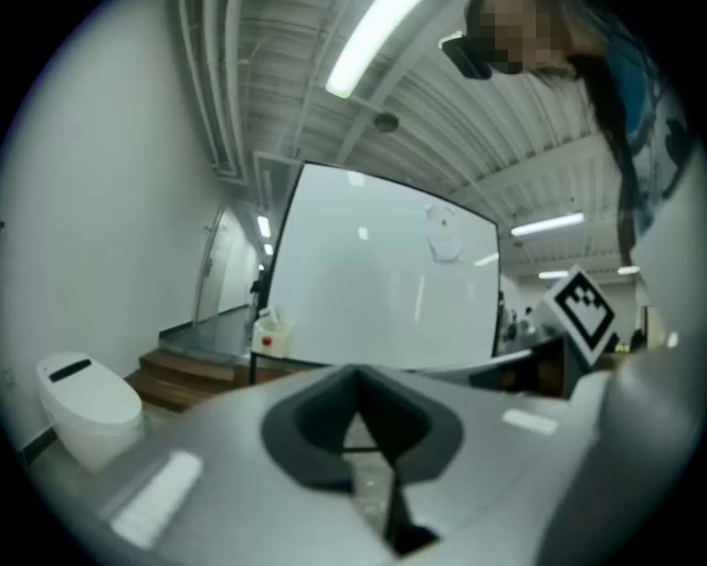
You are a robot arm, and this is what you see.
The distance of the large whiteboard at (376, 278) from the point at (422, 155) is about 6.4 feet.
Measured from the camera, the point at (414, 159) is 5.8 feet away.
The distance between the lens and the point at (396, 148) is 5.4 feet.
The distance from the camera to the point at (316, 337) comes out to 2.0 feet.
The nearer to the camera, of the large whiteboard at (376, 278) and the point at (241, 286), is the large whiteboard at (376, 278).
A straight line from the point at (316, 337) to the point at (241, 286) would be 16.8 feet long.
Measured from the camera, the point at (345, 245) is 2.2 feet away.
